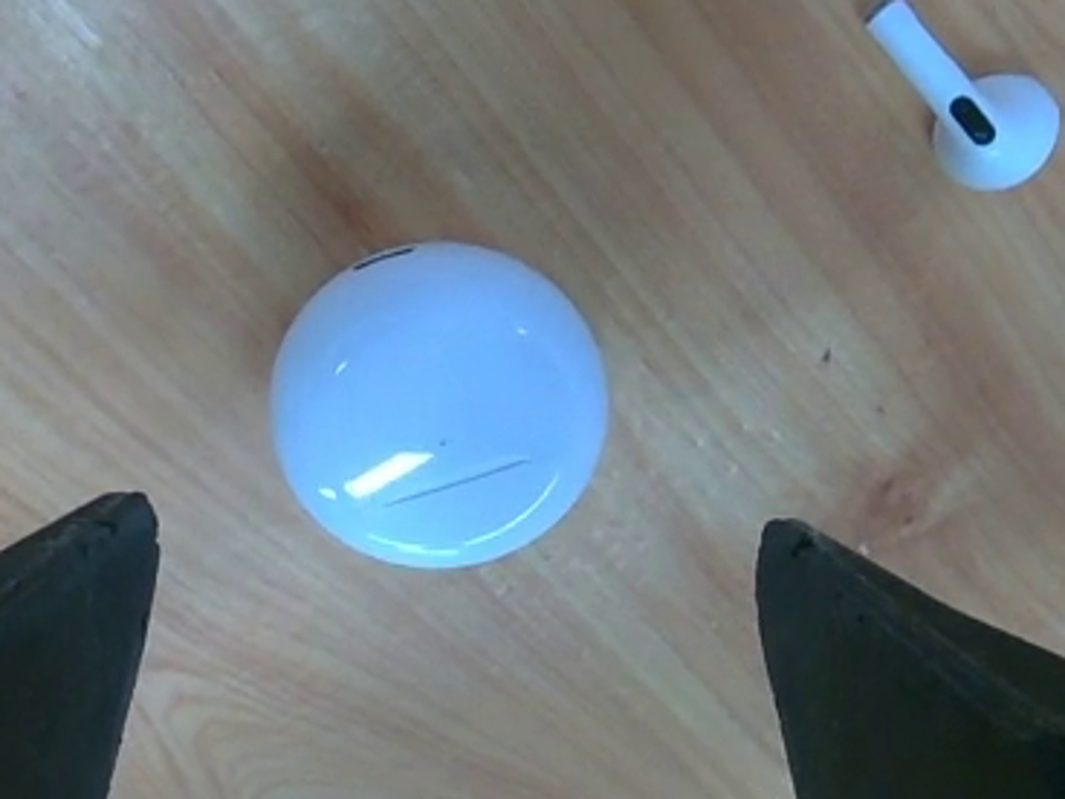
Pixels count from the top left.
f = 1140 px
A string stretched from the white earbud at pixel (996, 125) to the round white charging case at pixel (438, 374) would measure 0.083 m.
For the round white charging case at pixel (438, 374), the width is 0.047 m.
The z-distance from the camera to the round white charging case at pixel (438, 374) is 0.155 m.
